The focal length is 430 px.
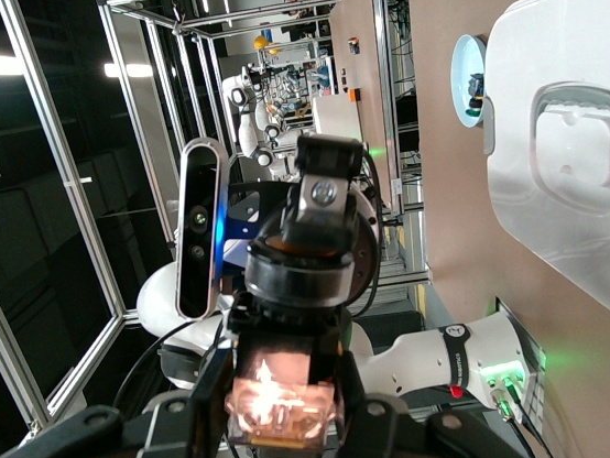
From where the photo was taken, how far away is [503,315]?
0.881m

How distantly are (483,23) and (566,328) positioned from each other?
0.580m

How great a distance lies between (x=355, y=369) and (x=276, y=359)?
1.04 inches

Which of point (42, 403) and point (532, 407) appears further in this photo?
point (42, 403)

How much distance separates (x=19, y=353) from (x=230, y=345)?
1.142 m

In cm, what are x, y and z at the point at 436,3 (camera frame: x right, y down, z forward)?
(33.4, -57.2, 105.5)

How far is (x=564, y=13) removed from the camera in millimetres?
307

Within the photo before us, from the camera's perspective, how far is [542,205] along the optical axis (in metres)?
0.383

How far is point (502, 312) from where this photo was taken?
0.914 meters

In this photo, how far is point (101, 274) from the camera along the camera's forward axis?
1510mm

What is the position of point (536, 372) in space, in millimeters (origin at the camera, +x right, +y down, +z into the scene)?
(438, 272, 796)

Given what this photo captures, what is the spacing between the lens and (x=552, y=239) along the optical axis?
0.373 metres

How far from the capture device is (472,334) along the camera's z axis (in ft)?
2.782

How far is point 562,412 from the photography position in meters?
0.731

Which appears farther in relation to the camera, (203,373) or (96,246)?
(96,246)

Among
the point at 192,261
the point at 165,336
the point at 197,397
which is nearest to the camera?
the point at 197,397

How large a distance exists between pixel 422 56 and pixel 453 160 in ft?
1.197

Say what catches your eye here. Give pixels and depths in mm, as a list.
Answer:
- switch (278, 395): 137 mm
